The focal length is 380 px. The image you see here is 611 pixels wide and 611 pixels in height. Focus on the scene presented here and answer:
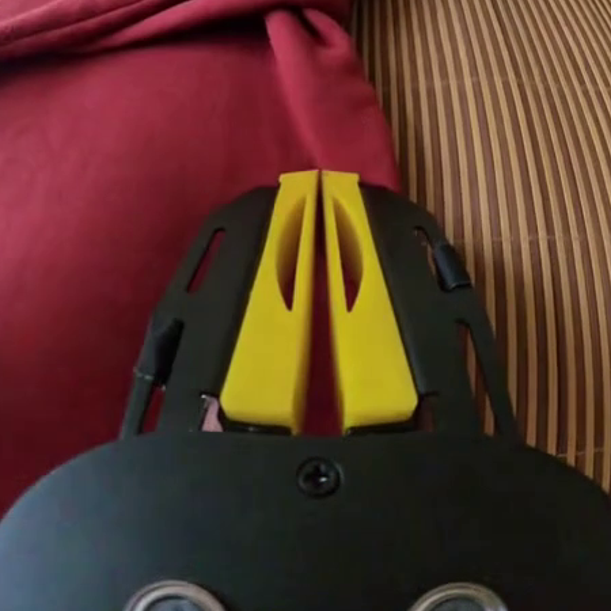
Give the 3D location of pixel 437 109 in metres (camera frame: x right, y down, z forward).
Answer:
(0.088, -0.123, 0.216)

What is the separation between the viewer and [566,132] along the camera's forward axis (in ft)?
0.647

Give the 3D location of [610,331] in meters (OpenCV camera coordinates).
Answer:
(0.164, 0.027, 0.174)

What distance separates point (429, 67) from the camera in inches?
8.81

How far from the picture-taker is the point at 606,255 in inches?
7.12

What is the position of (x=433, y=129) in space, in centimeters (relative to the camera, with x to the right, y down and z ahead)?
(8.2, -10.6, 21.4)

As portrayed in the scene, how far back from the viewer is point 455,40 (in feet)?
0.733

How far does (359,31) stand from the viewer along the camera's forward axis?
0.237 meters

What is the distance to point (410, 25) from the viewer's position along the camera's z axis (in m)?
0.233

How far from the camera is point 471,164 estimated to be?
205 mm

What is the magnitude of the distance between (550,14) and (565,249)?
217 millimetres

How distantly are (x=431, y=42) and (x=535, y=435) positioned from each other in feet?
0.875

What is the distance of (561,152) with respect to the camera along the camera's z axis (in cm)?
19.5

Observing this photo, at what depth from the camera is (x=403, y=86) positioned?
22.3cm

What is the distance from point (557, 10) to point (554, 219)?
0.208 m

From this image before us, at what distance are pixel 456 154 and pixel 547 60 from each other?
0.123 meters

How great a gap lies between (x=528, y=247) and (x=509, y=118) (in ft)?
0.293
